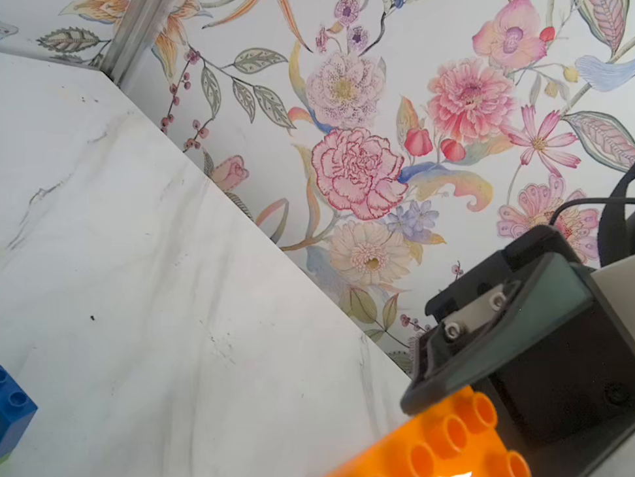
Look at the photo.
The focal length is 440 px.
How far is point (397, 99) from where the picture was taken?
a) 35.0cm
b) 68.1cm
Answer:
b
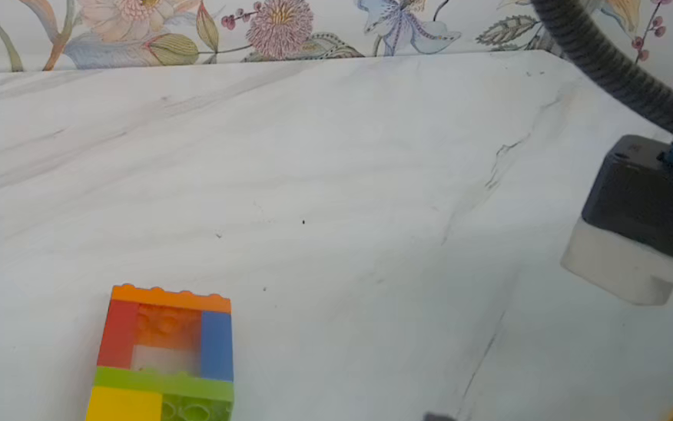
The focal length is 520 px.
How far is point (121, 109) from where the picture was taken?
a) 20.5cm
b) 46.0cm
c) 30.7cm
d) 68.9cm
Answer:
b
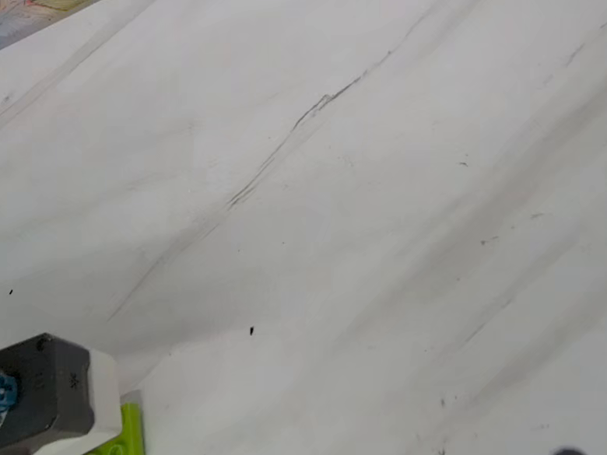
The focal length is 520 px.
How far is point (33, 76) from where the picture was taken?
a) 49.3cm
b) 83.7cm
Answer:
a
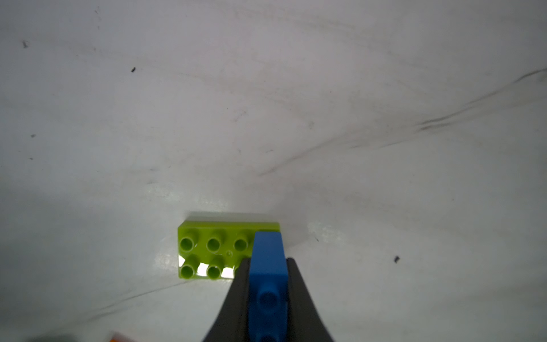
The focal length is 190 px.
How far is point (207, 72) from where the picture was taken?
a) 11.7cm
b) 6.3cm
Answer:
a
